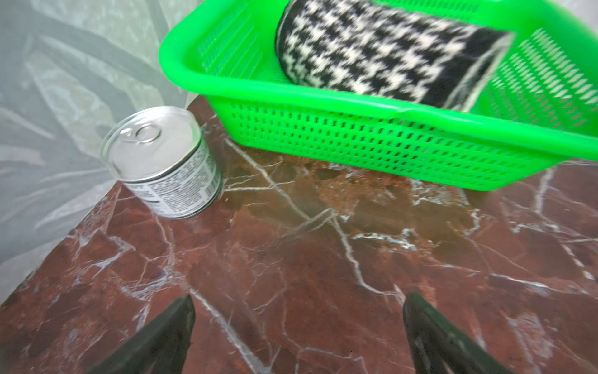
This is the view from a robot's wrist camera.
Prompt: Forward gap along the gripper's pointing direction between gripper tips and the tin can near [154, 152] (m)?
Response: 0.095 m

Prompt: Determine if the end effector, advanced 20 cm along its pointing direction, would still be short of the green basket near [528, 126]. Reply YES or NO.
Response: NO

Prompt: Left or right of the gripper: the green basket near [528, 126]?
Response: right

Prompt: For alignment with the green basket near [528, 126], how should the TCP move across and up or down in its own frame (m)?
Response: right 0.144 m / up 0.060 m

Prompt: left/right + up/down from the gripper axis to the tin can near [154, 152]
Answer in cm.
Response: left 11.2 cm / up 3.6 cm

